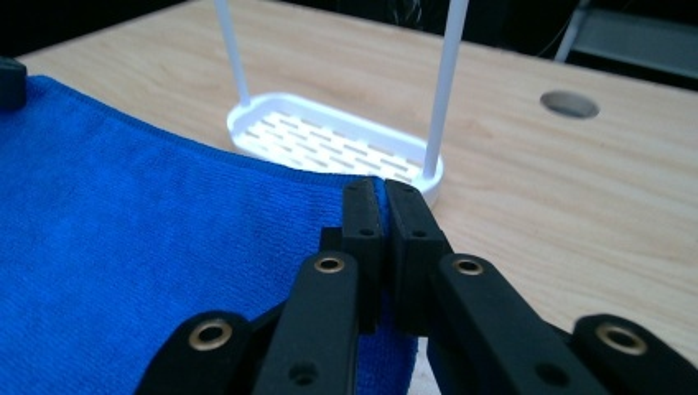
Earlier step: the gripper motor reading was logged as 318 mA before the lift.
### Distance, the rack at (x=330, y=140) to point (x=300, y=112) in cm?
4.1 cm

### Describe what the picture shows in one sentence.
A black gripper pinches the edge of a blue cloth above a light wood-grain table, with a white slotted tray with upright posts standing behind it.

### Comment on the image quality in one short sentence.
The image is slightly soft and grainy, but the main objects are clear.

### closer to camera: point (x=224, y=241) or the rack at (x=330, y=140)?
point (x=224, y=241)

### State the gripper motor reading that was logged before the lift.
318 mA

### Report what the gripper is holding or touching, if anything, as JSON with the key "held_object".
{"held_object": "blue cloth"}

### Estimate how far from the lens point (x=249, y=196) is. Answer in cm.
17.1 cm

### Point (x=224, y=241) to point (x=335, y=219), how far in cm?
5.7 cm

